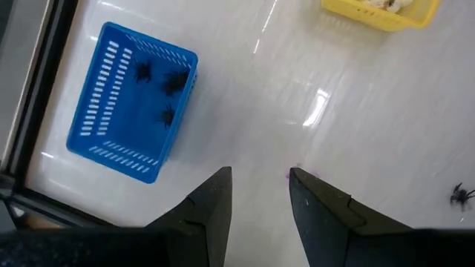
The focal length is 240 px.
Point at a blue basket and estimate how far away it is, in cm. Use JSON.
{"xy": [112, 149], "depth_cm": 30.1}
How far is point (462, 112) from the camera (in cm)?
28.4
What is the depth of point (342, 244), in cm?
6.2
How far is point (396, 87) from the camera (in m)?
0.289
